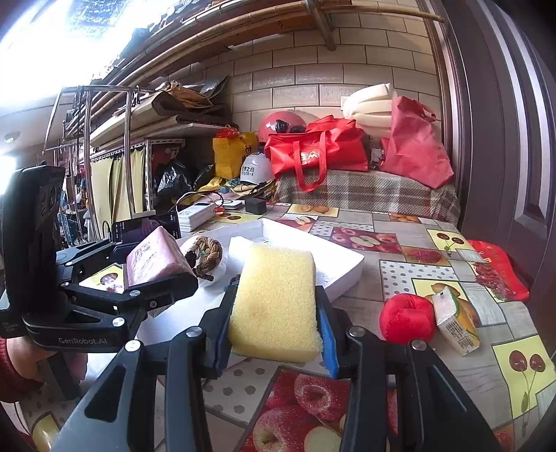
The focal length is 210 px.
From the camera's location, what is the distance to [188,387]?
0.049m

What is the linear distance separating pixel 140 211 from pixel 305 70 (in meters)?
1.256

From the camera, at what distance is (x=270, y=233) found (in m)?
0.455

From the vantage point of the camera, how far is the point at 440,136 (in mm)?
704

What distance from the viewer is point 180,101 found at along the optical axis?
2.682 feet

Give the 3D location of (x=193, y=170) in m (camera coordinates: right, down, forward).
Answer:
(-0.470, -0.373, 1.123)

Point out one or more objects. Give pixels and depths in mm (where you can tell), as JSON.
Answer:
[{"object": "red plush apple", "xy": [407, 318], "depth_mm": 167}, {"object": "yellow sponge", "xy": [275, 303], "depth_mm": 95}, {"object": "small juice box", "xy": [455, 322]}]

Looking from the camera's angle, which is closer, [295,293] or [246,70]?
[295,293]

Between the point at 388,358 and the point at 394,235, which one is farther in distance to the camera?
the point at 394,235

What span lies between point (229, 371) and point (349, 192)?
0.733 metres

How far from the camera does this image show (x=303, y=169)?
79.0 centimetres

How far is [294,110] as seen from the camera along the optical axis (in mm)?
941

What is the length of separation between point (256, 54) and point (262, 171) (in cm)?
83.1

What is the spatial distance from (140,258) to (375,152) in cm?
94.9

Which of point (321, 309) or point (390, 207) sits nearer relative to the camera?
point (321, 309)

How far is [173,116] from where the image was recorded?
2.521 ft

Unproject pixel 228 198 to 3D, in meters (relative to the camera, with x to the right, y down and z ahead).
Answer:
(-0.210, -0.169, 0.942)

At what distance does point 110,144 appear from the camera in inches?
39.84
